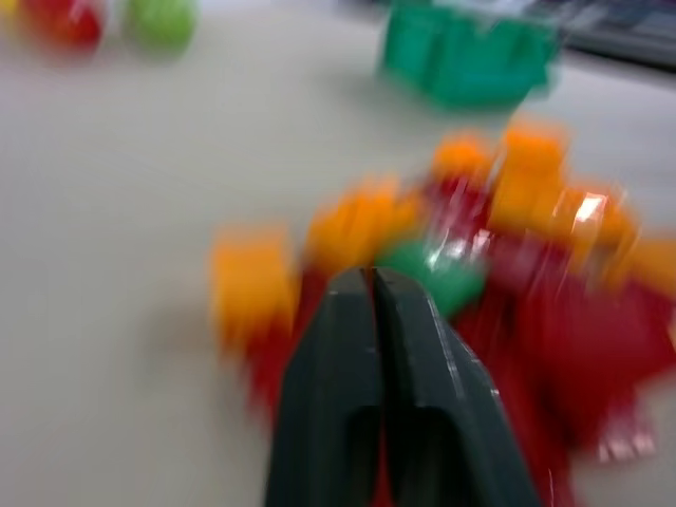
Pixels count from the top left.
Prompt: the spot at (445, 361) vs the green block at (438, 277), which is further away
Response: The green block at (438, 277)

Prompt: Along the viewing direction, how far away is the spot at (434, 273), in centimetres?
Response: 15.9 centimetres

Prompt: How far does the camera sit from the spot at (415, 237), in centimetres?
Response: 17.2 centimetres

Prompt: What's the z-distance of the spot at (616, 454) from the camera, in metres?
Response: 0.137 metres

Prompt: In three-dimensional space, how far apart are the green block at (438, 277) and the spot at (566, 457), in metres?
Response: 0.072 metres

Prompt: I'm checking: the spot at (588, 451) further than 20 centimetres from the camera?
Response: No

